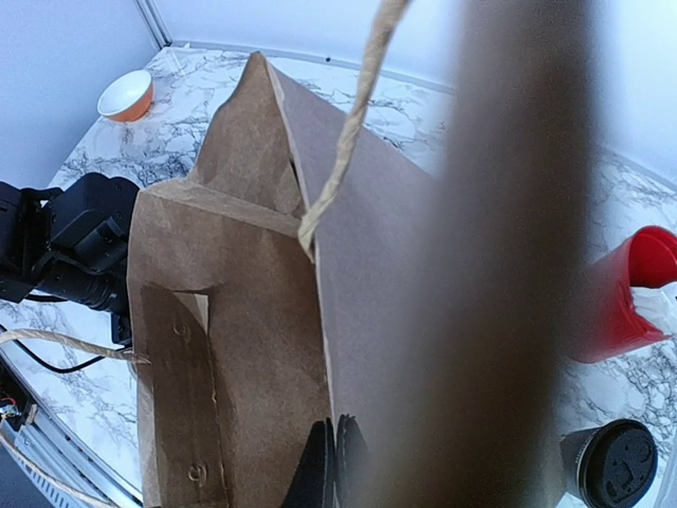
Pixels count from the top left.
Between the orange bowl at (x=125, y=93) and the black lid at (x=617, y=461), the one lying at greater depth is the orange bowl.
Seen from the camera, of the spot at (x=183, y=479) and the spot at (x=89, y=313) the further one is the spot at (x=89, y=313).
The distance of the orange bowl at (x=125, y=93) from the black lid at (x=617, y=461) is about 880 millimetres.
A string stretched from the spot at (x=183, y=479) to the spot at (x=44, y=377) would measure 452 millimetres.
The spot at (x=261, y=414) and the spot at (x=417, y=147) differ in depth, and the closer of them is the spot at (x=261, y=414).
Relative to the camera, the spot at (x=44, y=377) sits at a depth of 403 millimetres.
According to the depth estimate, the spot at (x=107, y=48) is 606 millimetres from the camera.
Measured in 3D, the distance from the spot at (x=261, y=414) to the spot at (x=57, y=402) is 437 millimetres.
